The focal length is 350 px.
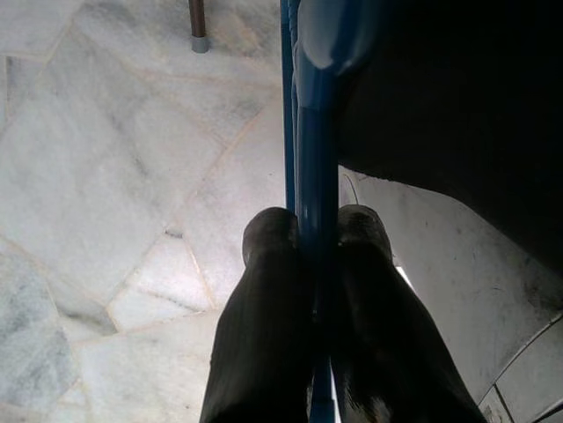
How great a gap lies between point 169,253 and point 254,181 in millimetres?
200

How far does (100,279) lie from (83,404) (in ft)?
0.956

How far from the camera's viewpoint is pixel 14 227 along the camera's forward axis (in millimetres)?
623

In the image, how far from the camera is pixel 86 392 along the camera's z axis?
706 mm

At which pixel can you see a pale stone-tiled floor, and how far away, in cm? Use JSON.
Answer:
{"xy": [106, 176], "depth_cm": 59.4}

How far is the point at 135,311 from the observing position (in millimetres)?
642

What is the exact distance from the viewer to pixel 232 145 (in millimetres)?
567

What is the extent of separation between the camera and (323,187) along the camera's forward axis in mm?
72

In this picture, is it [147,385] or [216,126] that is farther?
[147,385]

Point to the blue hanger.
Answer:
(310,132)

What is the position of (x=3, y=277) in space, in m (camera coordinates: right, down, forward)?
(-0.516, 0.117, 0.645)

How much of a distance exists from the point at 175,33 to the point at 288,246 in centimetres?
56.9

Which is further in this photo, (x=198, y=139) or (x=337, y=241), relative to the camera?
(x=198, y=139)

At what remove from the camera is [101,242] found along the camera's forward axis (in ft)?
2.034

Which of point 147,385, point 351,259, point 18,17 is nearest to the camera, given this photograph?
point 351,259

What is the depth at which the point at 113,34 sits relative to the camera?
1.793 feet

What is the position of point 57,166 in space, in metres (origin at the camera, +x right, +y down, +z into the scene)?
(-0.383, -0.082, 0.595)

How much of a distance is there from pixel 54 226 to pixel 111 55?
31.0 cm

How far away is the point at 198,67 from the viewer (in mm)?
546
